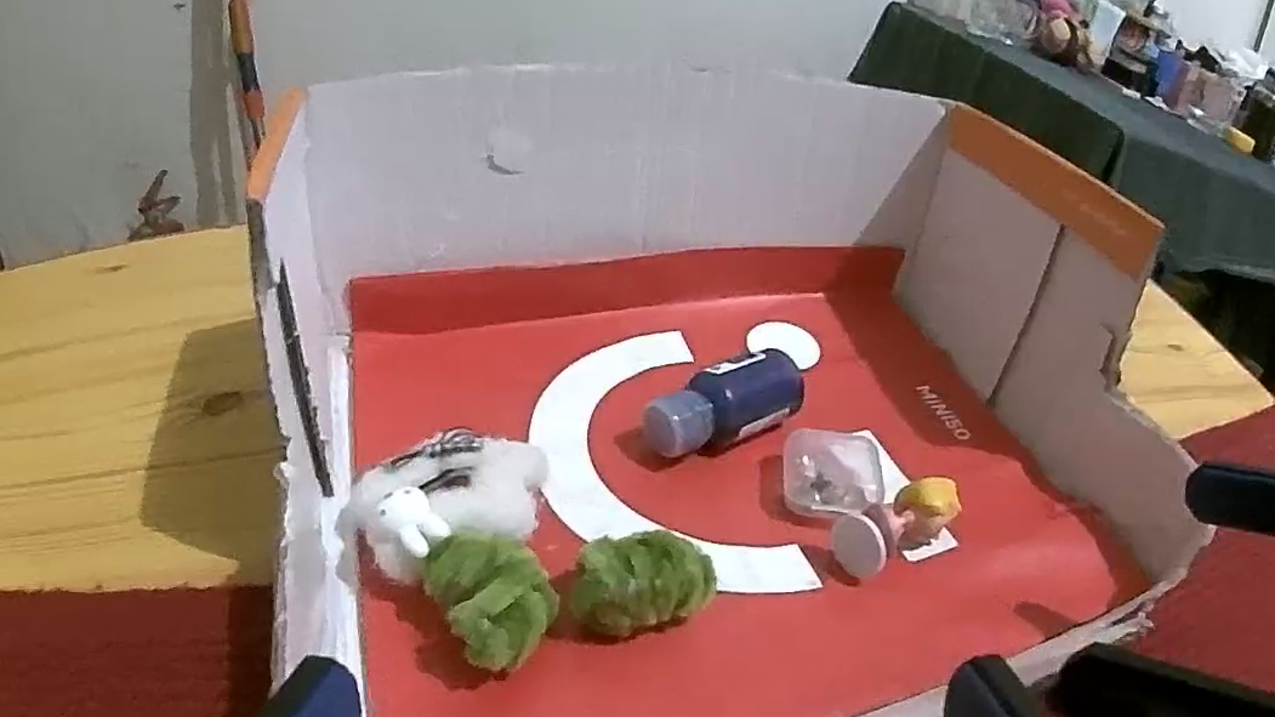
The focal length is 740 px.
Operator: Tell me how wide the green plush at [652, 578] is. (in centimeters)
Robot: About 2.3 centimeters.
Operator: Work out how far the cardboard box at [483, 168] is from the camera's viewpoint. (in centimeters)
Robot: That's 24.4 centimeters.
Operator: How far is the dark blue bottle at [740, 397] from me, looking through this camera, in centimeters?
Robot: 23.6 centimeters from the camera.
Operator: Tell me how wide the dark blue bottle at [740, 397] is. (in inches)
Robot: 1.0 inches, roughly.
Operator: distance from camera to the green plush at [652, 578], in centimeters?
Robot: The camera is 17.7 centimeters from the green plush at [652, 578].
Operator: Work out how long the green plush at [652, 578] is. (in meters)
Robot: Best guess, 0.037 meters.
